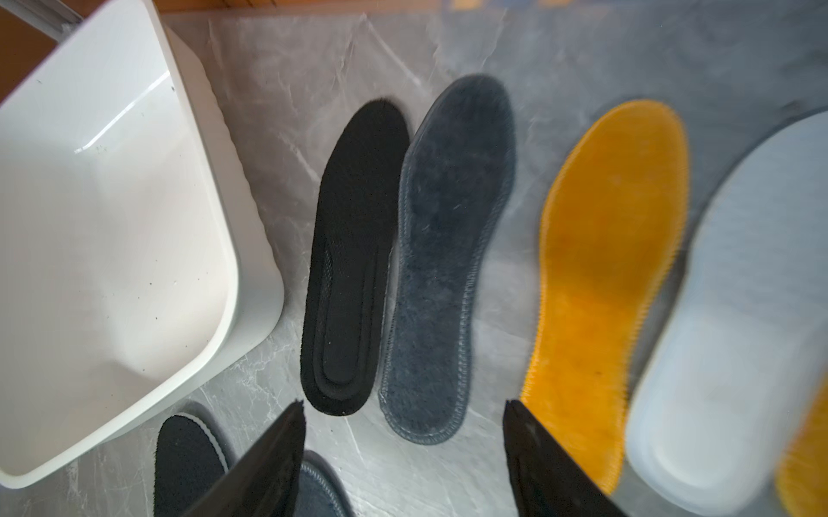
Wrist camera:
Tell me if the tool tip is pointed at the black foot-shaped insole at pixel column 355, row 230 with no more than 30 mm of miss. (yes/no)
No

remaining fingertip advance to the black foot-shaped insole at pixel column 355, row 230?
160 mm

